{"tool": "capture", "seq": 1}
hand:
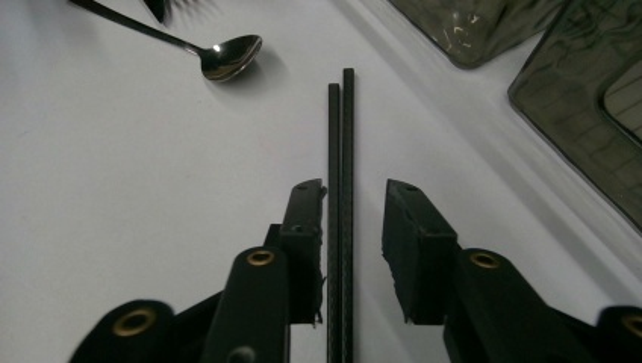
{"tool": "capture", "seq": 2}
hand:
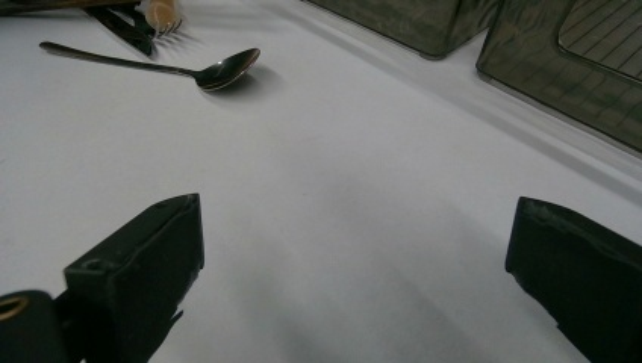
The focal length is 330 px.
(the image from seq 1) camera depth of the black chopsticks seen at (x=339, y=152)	16.7 cm.
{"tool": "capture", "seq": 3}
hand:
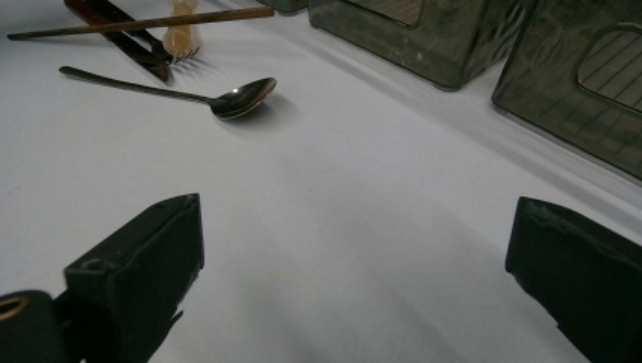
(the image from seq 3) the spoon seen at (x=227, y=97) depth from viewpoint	20.8 cm.
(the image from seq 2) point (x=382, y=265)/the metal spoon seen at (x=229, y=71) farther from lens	The metal spoon seen at (x=229, y=71).
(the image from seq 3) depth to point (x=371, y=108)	20.8 cm.
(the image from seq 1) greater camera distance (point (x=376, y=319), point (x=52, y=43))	Point (x=52, y=43).
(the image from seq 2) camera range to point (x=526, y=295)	12.0 cm.
